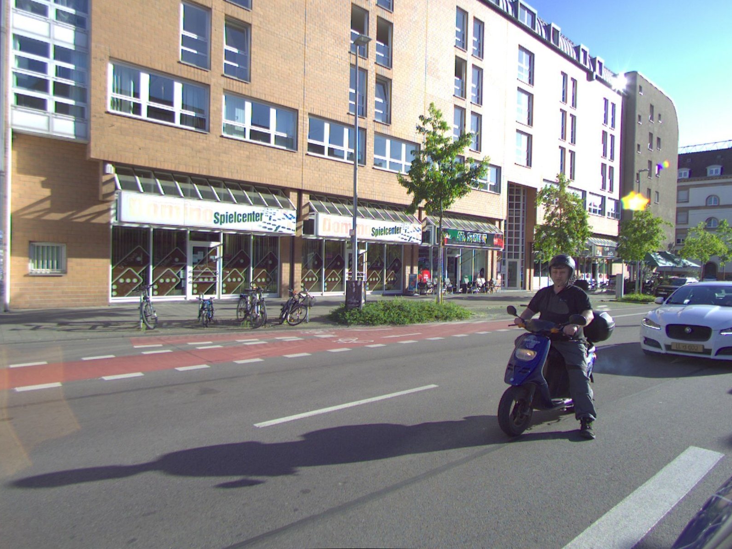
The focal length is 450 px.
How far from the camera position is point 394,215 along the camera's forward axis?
85.7 ft

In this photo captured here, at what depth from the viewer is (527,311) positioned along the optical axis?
5011 millimetres

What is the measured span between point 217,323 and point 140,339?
103 inches

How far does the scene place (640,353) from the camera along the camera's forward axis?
8829mm

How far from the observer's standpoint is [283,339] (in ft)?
33.6

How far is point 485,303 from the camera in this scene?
68.6 feet

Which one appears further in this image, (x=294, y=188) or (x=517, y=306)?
(x=294, y=188)

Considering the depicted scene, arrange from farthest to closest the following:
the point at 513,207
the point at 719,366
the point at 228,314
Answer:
the point at 513,207, the point at 228,314, the point at 719,366

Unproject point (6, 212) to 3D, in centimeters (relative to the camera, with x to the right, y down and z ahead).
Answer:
(-1050, -175, 1313)

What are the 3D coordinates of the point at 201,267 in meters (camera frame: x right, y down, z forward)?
(-6.48, -0.27, 17.77)

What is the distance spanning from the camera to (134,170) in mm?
15832

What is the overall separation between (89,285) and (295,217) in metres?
7.78

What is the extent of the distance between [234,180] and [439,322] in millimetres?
10173

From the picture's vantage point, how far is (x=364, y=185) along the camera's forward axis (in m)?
21.9

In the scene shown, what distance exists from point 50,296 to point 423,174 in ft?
43.0

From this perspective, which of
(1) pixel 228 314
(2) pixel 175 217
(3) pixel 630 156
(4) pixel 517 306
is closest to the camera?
(4) pixel 517 306

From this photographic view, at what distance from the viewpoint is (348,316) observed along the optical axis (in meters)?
13.8

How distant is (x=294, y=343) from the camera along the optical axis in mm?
9665

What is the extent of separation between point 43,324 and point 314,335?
22.6 feet

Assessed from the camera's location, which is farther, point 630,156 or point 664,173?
point 664,173

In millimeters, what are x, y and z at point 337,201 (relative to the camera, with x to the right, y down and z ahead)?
(-1470, -3710, 23750)

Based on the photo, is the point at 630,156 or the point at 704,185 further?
the point at 704,185

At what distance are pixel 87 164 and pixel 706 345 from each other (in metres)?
17.3
